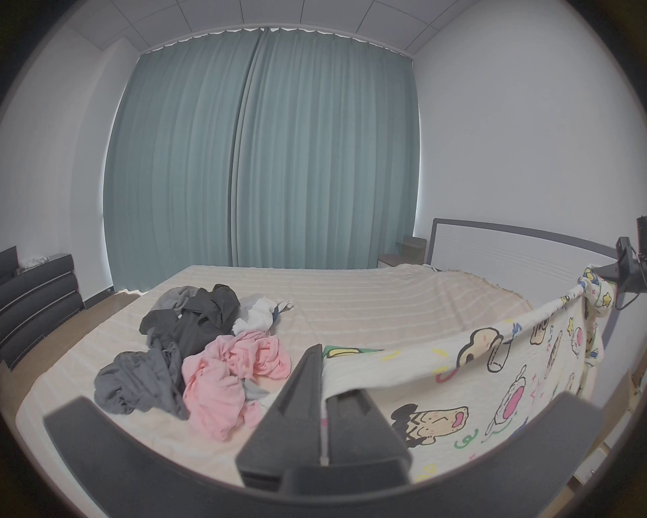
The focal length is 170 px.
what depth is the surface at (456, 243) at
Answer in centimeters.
~113.5cm

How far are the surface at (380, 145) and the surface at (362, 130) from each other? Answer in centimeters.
~21.9cm

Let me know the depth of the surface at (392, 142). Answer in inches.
~56.3in

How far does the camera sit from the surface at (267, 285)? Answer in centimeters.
~90.1cm

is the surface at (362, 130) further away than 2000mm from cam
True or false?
false

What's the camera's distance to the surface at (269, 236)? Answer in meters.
~1.421m

